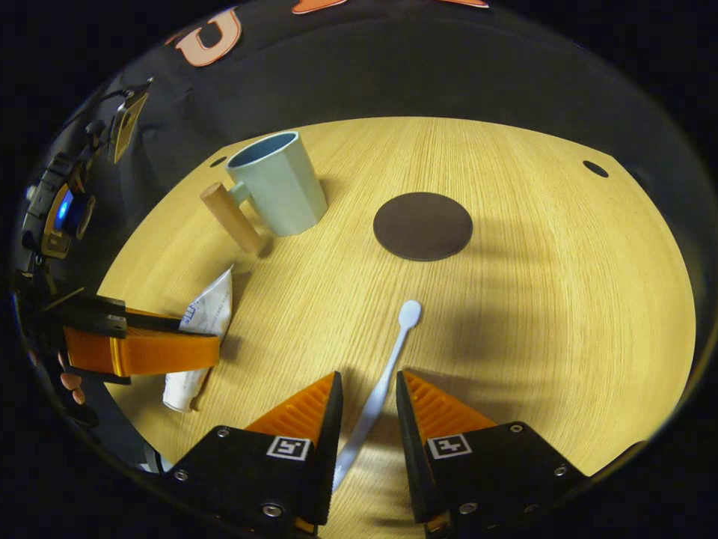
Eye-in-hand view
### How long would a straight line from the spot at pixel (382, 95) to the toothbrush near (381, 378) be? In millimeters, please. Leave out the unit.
538

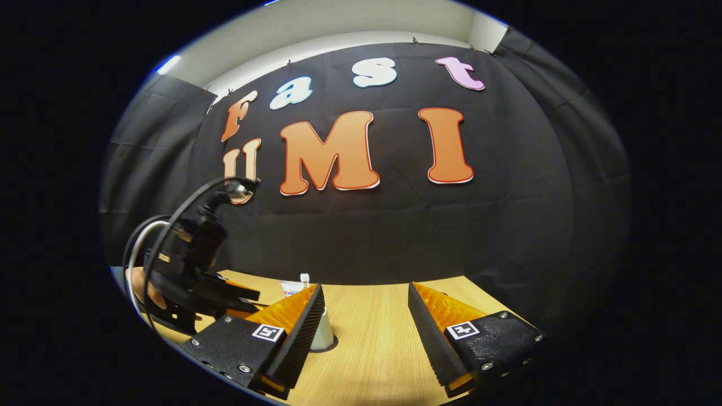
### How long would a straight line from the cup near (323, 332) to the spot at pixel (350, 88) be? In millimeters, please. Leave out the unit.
856

